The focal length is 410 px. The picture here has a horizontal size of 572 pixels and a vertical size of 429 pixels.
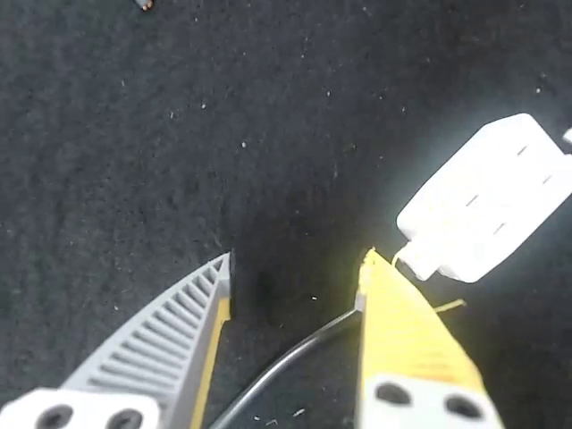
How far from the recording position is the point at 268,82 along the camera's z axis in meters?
0.137

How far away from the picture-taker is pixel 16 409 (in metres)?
0.068

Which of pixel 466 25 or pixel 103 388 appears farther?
pixel 466 25

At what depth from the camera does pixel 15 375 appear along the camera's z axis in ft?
0.429

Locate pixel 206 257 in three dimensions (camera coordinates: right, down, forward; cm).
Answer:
(-2.3, 1.6, 13.6)

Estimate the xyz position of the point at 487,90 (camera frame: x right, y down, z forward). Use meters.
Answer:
(0.074, -0.041, 0.143)

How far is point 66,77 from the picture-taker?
0.434 feet

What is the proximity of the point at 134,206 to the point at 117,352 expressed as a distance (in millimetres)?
59

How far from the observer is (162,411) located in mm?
72

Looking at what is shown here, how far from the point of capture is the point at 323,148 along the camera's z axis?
0.139 meters

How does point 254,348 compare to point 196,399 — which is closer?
point 196,399

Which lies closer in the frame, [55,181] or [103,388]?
[103,388]

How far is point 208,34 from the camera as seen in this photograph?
13.6 cm

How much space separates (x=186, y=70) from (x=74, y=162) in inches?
1.86

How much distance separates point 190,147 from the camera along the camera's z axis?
13.5 centimetres

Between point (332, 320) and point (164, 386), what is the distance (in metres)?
0.074

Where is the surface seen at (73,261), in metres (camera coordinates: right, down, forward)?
(-0.065, 0.017, 0.132)

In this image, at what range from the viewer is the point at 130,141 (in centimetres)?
13.4

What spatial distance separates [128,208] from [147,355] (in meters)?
0.061

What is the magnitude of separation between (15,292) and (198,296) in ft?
0.226
